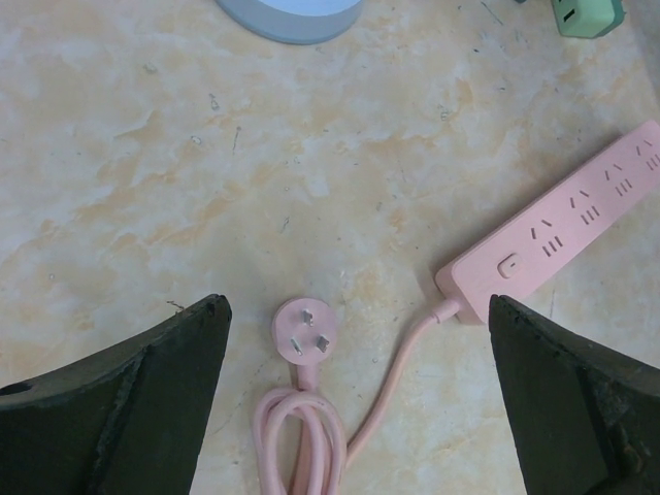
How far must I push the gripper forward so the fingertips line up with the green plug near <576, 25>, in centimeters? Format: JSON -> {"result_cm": 27.9}
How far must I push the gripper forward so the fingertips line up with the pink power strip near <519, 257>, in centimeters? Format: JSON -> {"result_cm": 9.3}
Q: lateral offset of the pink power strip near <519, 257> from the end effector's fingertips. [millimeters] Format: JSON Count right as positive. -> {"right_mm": 100}
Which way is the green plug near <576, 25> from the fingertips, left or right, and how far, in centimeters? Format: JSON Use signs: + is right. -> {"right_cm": 17.3}
